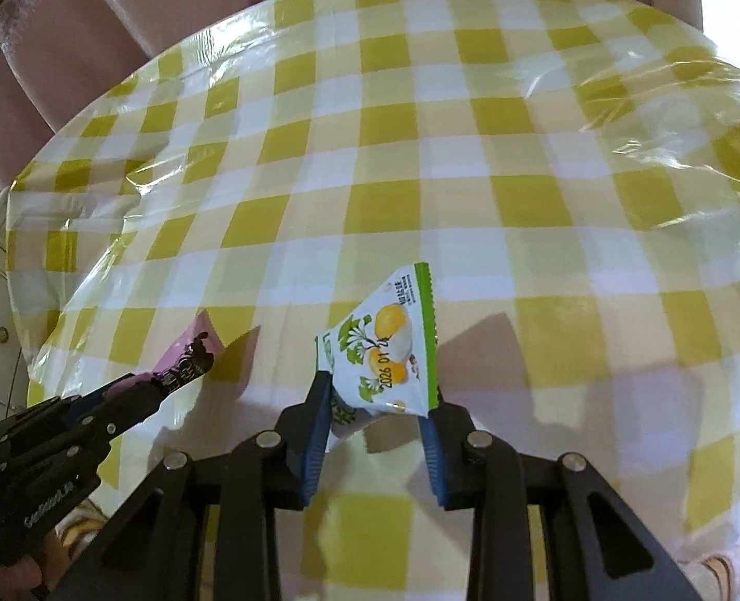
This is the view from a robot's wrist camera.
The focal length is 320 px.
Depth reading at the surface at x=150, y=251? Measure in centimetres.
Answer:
27.4
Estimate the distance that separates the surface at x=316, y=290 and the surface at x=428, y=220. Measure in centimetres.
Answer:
8.9
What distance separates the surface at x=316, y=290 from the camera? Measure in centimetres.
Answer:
20.3
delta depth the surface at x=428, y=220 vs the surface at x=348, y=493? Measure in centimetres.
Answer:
7.3
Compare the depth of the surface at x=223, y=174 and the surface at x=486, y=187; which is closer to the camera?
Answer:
surface at x=486, y=187
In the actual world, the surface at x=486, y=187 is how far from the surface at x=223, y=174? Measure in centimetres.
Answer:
26.1
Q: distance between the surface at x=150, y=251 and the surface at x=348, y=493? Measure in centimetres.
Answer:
29.5
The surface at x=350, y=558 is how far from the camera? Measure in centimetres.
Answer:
12.1
